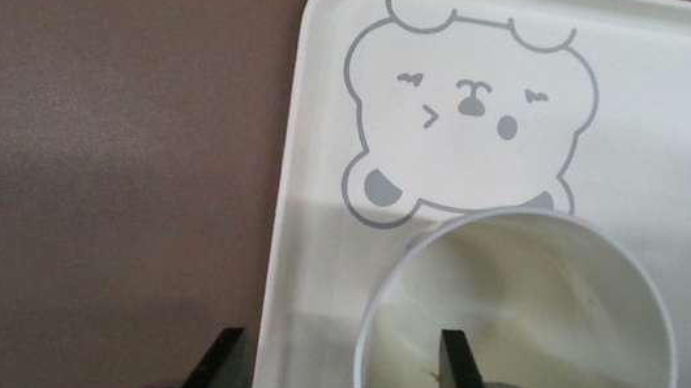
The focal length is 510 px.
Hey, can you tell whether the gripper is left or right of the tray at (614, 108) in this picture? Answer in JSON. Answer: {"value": "left"}
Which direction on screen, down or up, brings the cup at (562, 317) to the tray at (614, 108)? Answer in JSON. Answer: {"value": "up"}
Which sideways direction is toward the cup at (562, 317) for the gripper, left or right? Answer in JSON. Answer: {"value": "right"}
